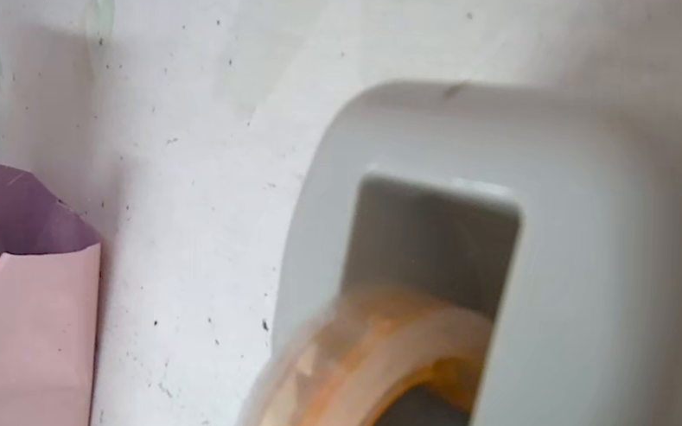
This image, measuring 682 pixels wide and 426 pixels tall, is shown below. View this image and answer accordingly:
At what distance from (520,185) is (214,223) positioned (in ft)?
0.470

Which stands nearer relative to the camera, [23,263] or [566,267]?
[566,267]

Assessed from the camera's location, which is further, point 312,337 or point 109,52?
point 109,52

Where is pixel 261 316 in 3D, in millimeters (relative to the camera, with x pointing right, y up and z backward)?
(-24, -30, -168)

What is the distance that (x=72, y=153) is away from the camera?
0.286 metres

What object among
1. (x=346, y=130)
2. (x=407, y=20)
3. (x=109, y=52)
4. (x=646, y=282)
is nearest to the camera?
(x=646, y=282)

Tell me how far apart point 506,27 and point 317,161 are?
0.057m

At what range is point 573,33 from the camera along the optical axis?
10.9cm

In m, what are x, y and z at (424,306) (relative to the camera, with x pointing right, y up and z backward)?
(0.010, -0.011, -0.071)

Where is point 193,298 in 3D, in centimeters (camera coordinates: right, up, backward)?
(-5.2, -2.9, -19.6)

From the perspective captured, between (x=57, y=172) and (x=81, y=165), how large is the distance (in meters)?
0.035

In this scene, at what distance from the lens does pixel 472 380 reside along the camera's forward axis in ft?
0.228

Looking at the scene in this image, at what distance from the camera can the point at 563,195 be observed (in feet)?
0.180

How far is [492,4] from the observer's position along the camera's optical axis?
12.2 cm

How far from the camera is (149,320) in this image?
0.720ft

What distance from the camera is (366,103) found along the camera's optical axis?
76 millimetres

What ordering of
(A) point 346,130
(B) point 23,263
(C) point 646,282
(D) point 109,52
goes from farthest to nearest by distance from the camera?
(D) point 109,52 → (B) point 23,263 → (A) point 346,130 → (C) point 646,282

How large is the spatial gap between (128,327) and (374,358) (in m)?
0.192

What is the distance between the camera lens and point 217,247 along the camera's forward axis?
0.187 metres

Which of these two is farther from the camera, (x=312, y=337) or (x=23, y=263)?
(x=23, y=263)

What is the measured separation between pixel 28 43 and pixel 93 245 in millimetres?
168

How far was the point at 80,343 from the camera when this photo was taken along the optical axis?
24.3cm

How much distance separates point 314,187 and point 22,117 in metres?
0.331
